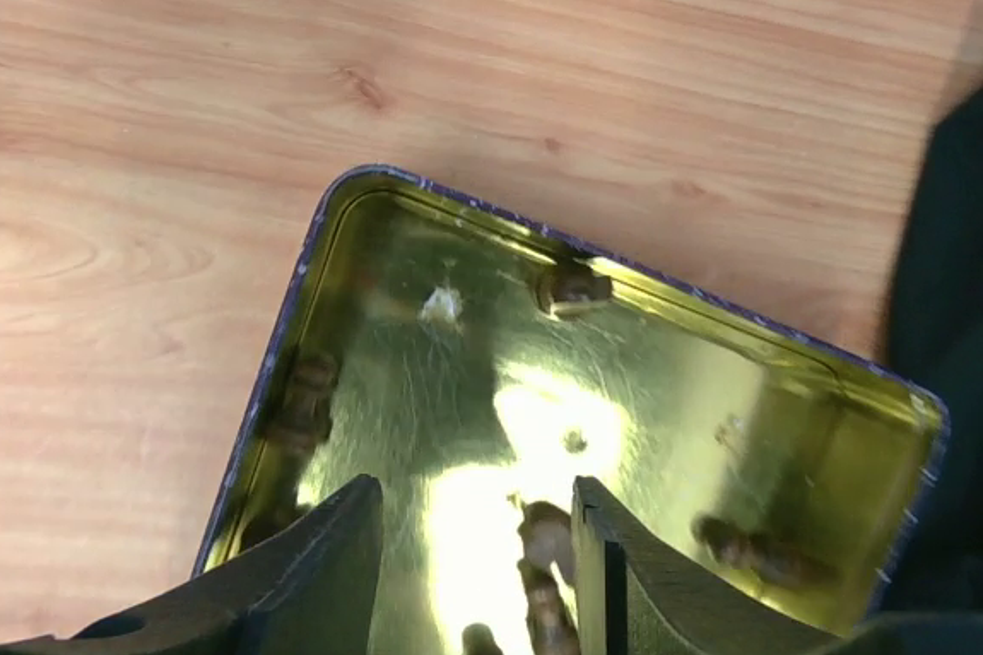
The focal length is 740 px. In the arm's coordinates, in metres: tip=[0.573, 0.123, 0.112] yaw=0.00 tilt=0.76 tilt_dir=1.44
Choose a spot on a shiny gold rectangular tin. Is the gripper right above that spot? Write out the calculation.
Shiny gold rectangular tin: pixel (523, 383)
Where the gripper would land: (454, 434)
Error right in the picture ~ 0.021 m
Error up in the picture ~ 0.015 m
Picture right, in the arm's axes = (cos(yaw), sin(yaw)) = (cos(0.00), sin(0.00)) = (1.000, 0.000)
Picture up, in the arm's axes = (-sin(yaw), cos(yaw)) = (0.000, 1.000)
Move = error right * picture right + error up * picture up = 0.021 * (1.000, 0.000) + 0.015 * (0.000, 1.000) = (0.021, 0.015) m
Goal = tip + move = (0.573, 0.123) + (0.021, 0.015) = (0.594, 0.138) m
Distance to move = sqrt(0.021**2 + 0.015**2) = 0.026 m
Lined up (within 0.02 m)? 0.026 >= 0.02, so no
